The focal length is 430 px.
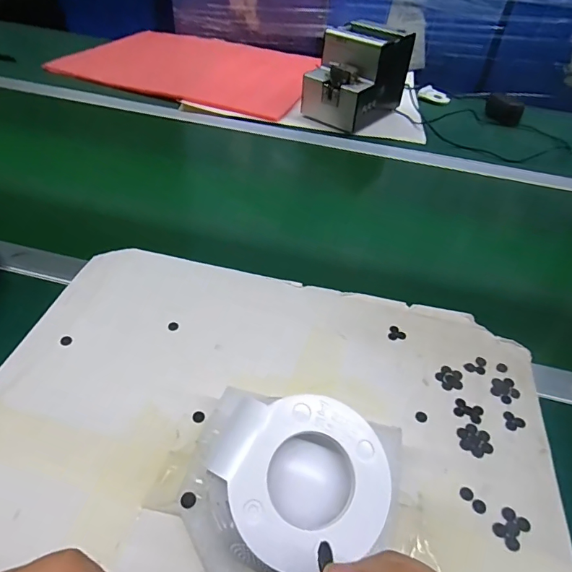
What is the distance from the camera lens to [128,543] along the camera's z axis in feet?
0.980

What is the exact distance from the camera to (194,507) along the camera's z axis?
11.31 inches

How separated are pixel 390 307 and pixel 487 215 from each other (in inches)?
46.62

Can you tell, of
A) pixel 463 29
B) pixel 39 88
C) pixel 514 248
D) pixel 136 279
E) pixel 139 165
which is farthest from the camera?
pixel 514 248

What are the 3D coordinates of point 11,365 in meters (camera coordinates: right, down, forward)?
(-0.255, 0.074, 0.398)

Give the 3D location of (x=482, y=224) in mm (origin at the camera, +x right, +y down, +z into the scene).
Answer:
(683, -215, 1489)

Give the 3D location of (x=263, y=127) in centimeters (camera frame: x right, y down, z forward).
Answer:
(-4.3, -31.1, 83.7)

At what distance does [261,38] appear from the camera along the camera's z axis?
3.568ft

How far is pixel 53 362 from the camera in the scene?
1.317 ft

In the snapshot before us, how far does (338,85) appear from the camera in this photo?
77.3 cm

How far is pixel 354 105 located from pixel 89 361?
62.6cm

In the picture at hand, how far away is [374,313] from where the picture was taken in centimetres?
47.0

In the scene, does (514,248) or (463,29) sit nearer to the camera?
(463,29)

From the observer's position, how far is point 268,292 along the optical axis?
47.7 centimetres

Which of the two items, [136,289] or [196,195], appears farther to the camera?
[196,195]

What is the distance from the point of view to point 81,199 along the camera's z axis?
1.407 meters

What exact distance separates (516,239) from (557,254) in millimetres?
130

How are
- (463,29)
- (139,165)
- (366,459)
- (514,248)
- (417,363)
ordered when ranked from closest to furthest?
(366,459) → (417,363) → (463,29) → (139,165) → (514,248)

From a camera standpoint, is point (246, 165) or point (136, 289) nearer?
point (136, 289)

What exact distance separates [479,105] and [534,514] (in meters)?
0.892

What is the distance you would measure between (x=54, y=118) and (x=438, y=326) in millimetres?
1354

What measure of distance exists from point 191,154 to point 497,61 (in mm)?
866

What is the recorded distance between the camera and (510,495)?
34.1 centimetres
